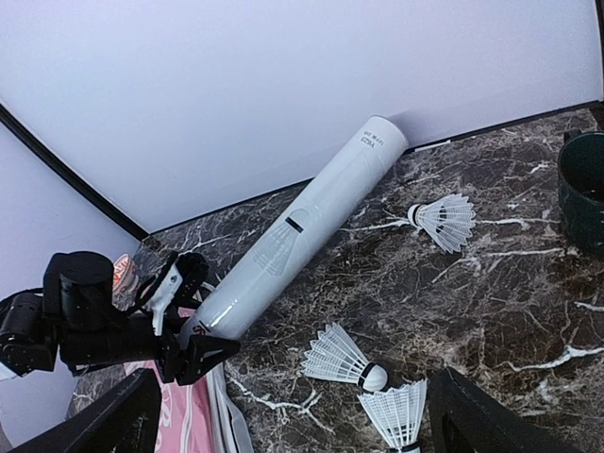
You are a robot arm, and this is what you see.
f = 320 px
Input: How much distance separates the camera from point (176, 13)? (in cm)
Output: 39.4
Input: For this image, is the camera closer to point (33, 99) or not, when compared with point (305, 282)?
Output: no
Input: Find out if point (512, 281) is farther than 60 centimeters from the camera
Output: no
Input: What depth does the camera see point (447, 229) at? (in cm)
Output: 34.3
